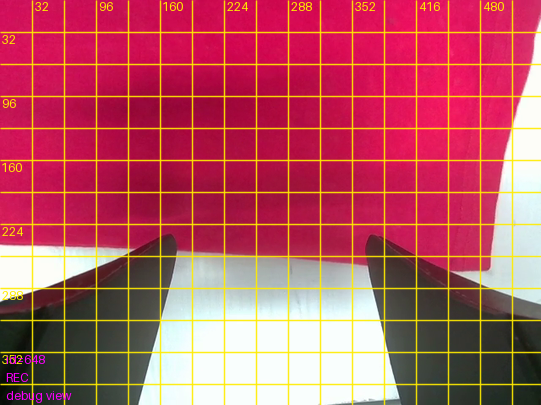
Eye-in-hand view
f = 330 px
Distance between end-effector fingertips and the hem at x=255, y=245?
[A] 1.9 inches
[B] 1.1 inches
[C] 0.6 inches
B
